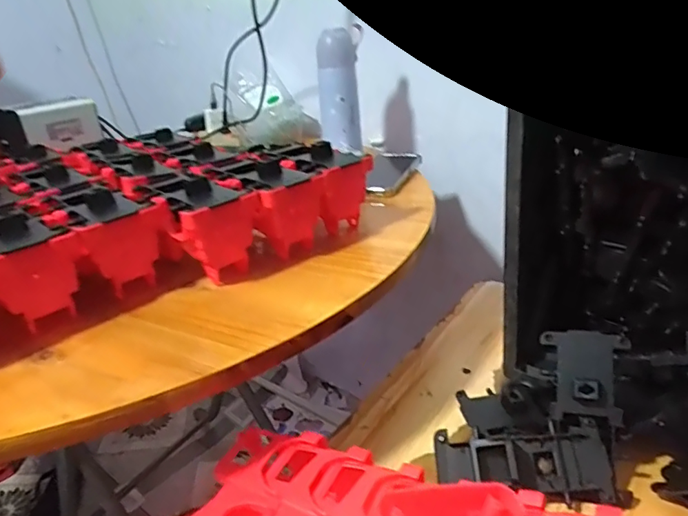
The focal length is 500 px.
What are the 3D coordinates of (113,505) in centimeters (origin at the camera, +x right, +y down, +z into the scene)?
(-49.4, 52.9, 108.1)

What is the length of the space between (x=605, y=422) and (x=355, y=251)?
29.7 centimetres

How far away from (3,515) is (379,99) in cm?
127.4

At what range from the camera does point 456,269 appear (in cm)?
104.6

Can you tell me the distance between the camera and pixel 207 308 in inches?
18.90

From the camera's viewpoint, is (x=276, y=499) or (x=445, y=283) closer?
(x=276, y=499)

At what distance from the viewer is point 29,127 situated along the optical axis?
87.7cm

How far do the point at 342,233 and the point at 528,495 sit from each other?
1.194ft

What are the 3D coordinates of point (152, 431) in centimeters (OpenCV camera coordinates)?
(-51.5, 46.6, 135.8)

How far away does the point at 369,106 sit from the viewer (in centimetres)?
101.6

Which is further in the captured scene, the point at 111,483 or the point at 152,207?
the point at 111,483

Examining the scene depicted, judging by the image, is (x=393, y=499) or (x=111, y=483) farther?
(x=111, y=483)

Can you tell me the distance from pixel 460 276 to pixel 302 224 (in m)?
0.584

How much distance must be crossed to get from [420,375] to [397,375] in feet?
0.096

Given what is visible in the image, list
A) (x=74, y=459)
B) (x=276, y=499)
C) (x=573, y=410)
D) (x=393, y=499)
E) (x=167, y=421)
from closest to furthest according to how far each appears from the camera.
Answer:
(x=393, y=499)
(x=276, y=499)
(x=573, y=410)
(x=74, y=459)
(x=167, y=421)

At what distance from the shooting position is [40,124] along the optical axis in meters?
0.870

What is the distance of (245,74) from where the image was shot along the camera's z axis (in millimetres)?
1086

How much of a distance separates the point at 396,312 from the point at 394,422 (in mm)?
511

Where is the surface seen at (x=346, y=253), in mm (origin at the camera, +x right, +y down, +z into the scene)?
(3, -5, 572)

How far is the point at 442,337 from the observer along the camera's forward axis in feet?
2.319

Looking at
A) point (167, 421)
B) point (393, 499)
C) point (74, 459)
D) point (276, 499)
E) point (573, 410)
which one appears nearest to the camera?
point (393, 499)

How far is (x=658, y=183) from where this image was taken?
444mm

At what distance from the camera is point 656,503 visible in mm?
442
